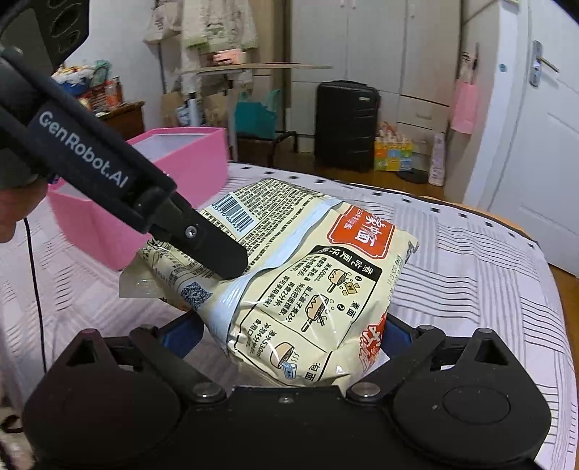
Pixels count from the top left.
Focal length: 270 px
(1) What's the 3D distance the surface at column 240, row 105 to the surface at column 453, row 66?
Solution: That's roughly 134.2 cm.
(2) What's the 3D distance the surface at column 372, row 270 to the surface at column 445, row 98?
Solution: That's roughly 179.3 cm.
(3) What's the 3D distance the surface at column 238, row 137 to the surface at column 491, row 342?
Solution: That's roughly 165.9 cm.
